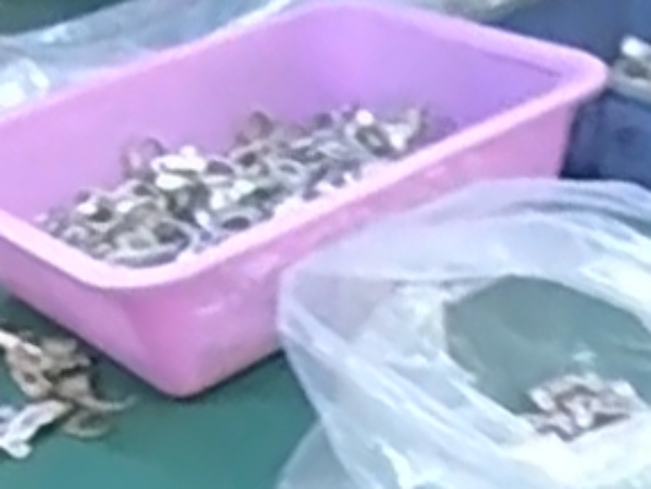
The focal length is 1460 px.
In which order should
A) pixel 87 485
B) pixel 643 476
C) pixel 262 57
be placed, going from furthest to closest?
pixel 262 57, pixel 87 485, pixel 643 476

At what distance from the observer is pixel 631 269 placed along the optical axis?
542 mm

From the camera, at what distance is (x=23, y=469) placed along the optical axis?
62.0 centimetres

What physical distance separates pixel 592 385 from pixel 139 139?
31.1cm

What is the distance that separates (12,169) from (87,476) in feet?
0.69

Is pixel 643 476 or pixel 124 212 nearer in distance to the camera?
pixel 643 476

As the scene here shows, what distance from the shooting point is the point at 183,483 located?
59.2 centimetres

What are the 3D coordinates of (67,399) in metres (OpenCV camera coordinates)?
(-0.114, 0.068, 0.652)

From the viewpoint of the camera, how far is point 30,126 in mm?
761

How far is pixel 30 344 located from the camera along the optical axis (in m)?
0.69

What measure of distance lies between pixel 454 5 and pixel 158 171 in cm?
22.9

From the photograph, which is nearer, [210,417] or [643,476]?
[643,476]

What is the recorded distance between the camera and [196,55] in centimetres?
81.9

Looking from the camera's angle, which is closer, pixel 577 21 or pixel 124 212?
pixel 124 212

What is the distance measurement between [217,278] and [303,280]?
78 mm

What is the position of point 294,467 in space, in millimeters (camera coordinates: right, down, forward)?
(-12, 86, 567)

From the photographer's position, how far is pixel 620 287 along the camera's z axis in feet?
1.78

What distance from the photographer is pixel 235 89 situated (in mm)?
837

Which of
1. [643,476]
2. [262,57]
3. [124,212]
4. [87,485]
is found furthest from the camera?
[262,57]

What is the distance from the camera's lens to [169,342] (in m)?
0.61

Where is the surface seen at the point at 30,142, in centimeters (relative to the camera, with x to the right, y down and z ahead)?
(-15.2, -5.3, 76.2)

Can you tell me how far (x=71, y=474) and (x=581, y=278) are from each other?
0.23m
